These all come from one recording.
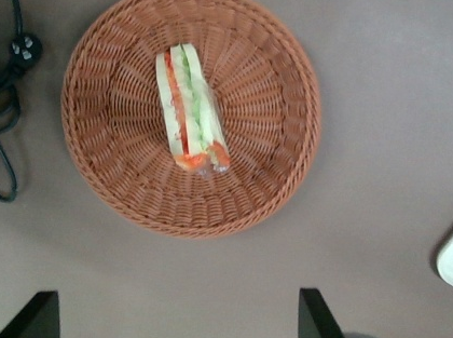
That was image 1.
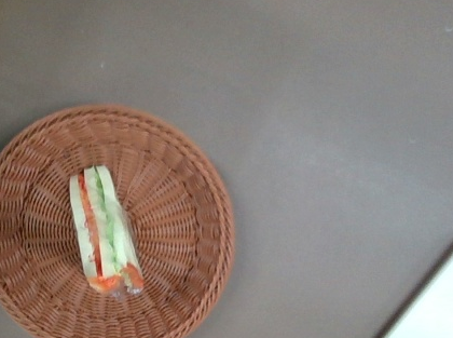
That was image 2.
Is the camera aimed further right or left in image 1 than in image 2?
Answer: Left
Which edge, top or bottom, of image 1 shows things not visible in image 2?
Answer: Bottom
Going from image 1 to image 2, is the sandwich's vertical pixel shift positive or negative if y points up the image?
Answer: Negative
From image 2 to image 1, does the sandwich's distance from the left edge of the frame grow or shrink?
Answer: Grow
